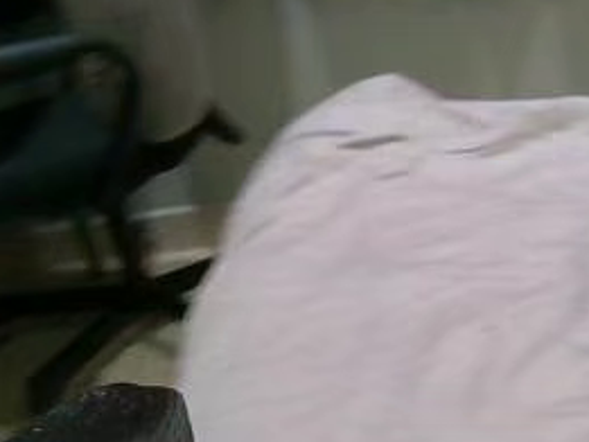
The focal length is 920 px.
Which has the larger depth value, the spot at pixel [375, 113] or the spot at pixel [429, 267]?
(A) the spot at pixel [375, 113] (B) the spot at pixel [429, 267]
(A) the spot at pixel [375, 113]
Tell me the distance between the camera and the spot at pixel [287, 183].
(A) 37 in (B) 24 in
(A) 37 in
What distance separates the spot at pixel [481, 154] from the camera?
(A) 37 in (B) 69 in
(A) 37 in
